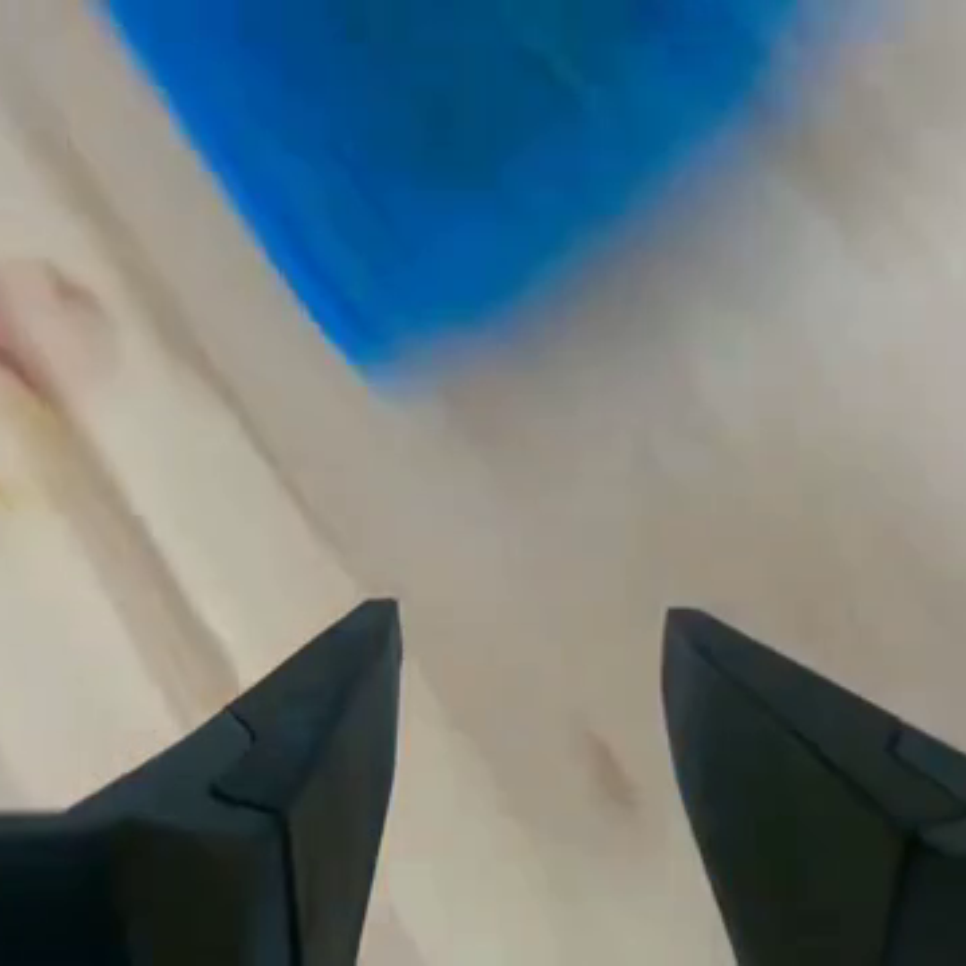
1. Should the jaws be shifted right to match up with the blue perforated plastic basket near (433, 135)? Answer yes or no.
No
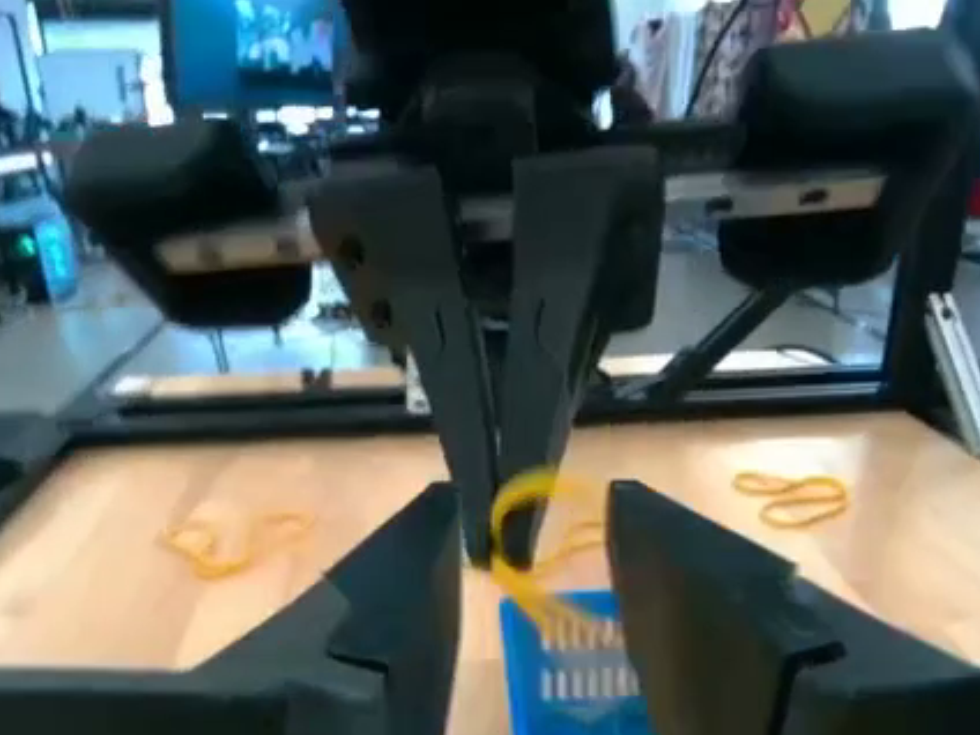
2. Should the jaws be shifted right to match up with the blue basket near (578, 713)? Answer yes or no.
Yes
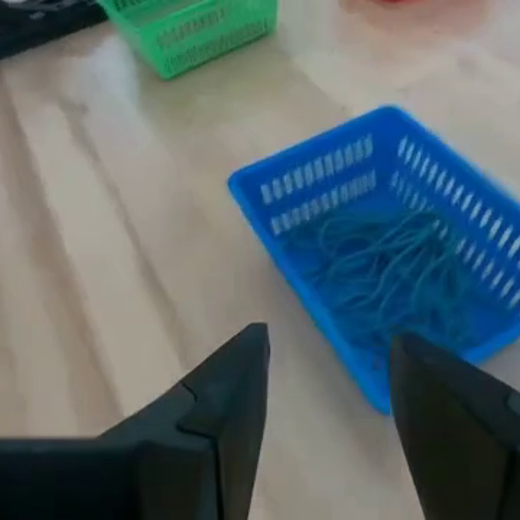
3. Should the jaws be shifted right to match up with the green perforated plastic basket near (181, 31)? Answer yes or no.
No
